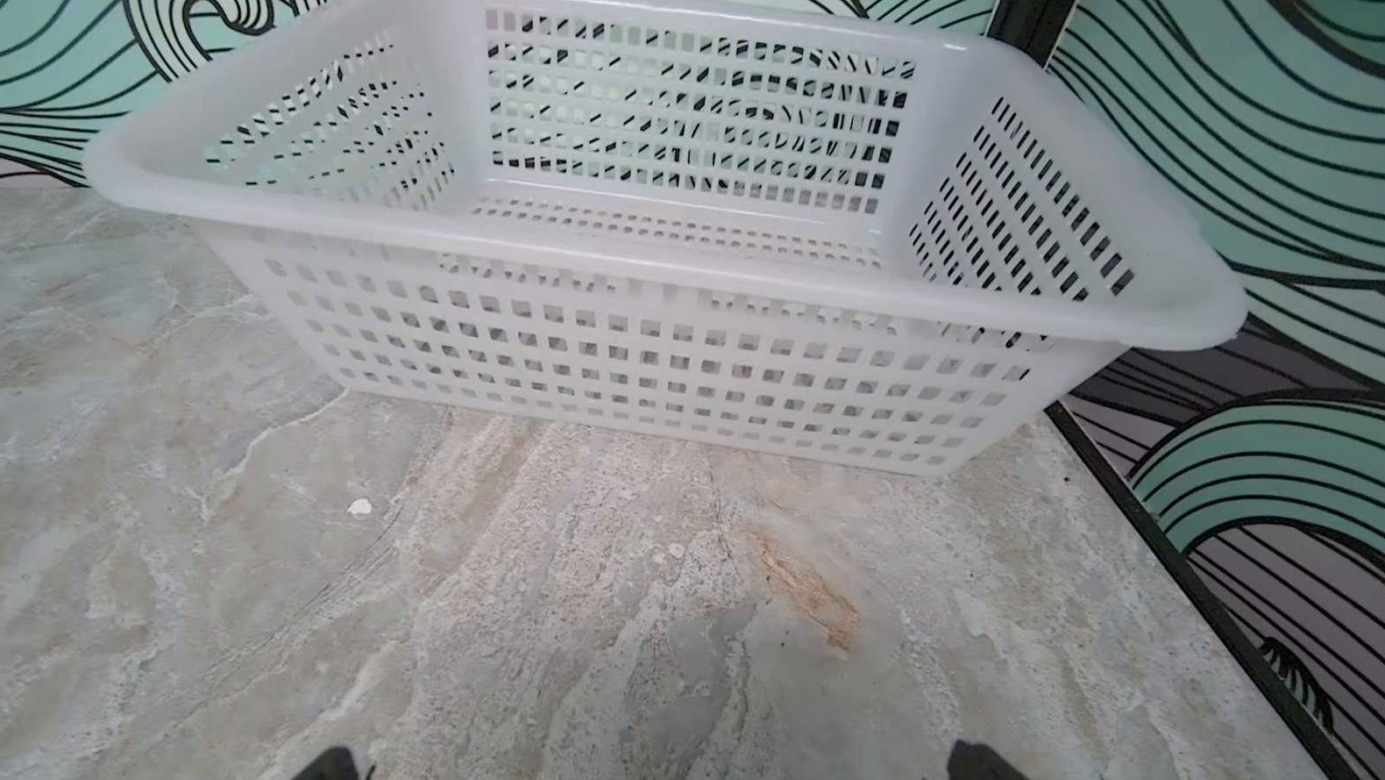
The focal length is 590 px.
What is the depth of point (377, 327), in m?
0.213
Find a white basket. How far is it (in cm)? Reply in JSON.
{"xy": [717, 223], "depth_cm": 37.9}
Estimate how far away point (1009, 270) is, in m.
0.260
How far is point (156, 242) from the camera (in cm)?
33.5
